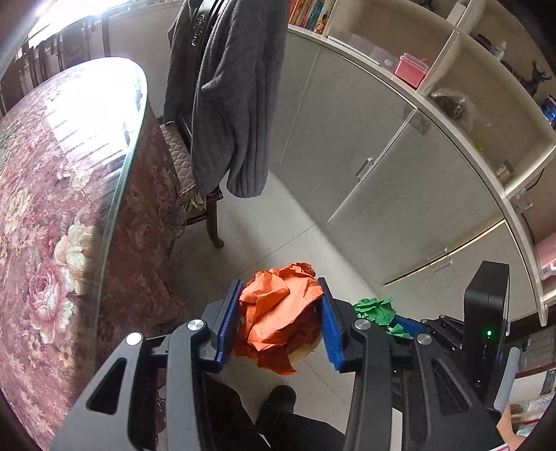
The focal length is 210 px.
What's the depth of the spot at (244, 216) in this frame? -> ~104.1 cm
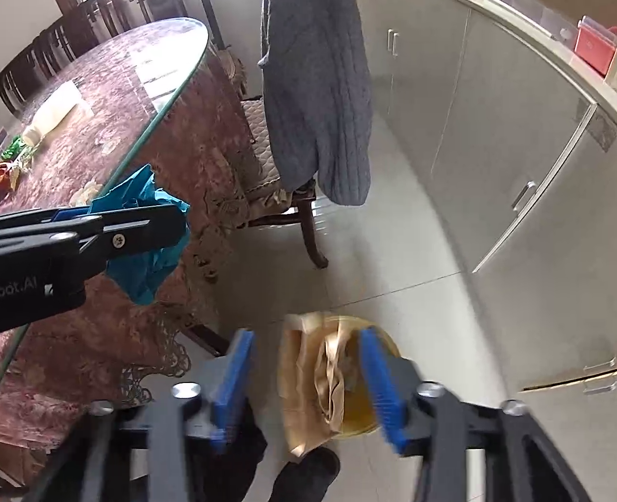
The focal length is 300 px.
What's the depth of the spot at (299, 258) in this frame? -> ~104.9 cm
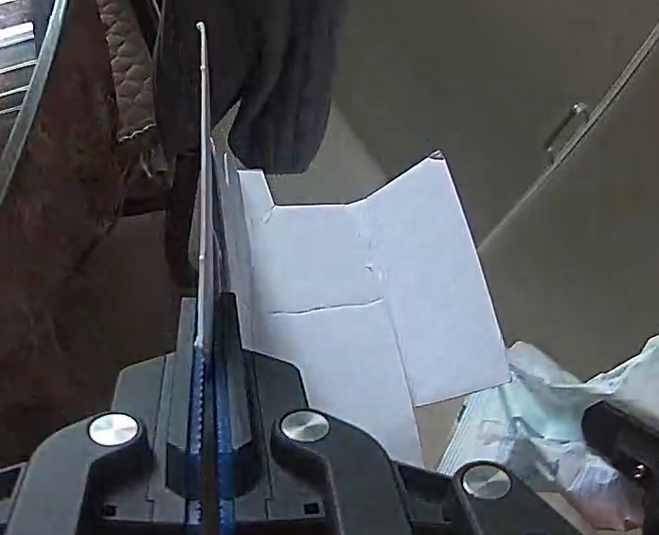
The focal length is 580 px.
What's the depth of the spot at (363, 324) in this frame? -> ~18.3 cm
